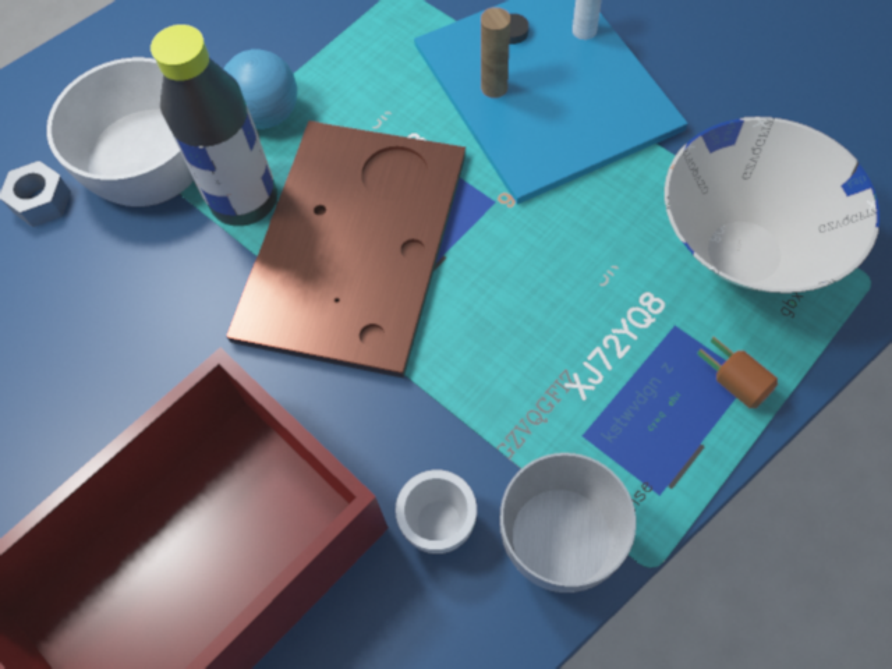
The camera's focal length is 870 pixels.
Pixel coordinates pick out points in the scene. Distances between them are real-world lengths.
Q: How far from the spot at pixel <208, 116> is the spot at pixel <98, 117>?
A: 18.0 centimetres
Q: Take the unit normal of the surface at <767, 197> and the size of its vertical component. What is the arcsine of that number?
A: 34 deg
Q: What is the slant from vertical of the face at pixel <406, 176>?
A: 90 deg
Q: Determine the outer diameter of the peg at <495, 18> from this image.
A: 2.1 centimetres
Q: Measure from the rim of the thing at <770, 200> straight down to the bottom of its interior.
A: 6.2 centimetres
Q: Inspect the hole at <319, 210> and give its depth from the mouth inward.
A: 0.7 centimetres
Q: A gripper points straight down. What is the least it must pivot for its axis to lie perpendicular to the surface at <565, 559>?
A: 0 deg
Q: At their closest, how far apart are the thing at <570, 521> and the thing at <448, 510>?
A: 1.5 centimetres
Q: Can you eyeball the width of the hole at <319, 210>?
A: 1.0 centimetres
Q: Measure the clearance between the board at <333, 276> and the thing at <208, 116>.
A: 0.5 centimetres
